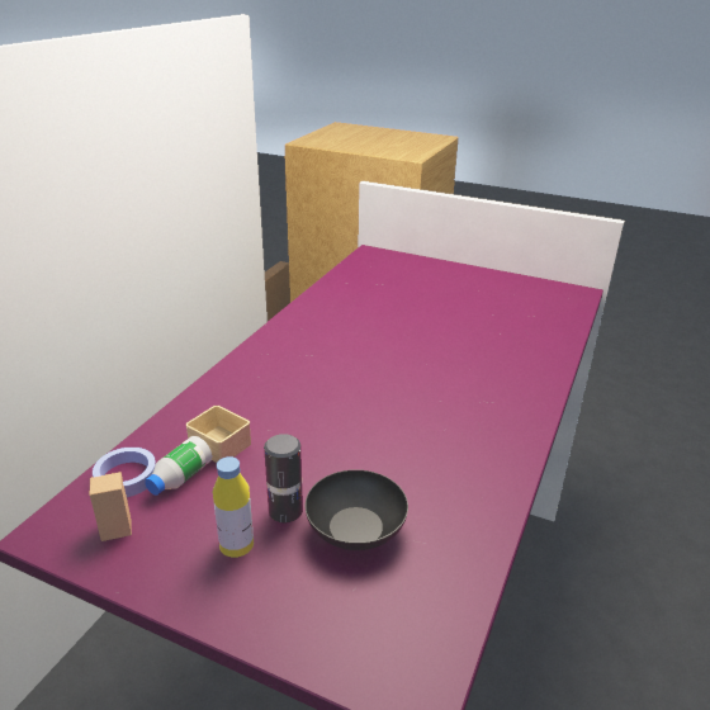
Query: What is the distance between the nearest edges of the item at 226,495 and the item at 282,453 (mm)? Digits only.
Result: 42
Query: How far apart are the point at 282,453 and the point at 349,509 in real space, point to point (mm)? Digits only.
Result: 163
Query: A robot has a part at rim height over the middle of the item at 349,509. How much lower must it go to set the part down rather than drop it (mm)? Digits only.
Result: 45
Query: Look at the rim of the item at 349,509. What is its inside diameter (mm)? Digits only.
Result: 148
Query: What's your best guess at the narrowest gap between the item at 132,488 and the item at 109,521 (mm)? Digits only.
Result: 48
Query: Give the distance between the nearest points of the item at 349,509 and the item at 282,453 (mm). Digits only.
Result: 11
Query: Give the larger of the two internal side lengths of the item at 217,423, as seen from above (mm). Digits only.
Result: 80
